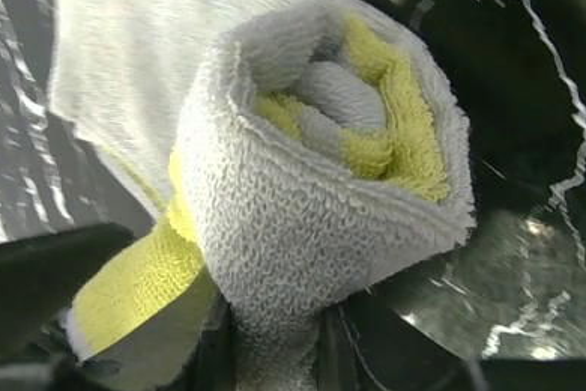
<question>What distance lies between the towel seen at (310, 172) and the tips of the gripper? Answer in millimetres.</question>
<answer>about 52 mm</answer>
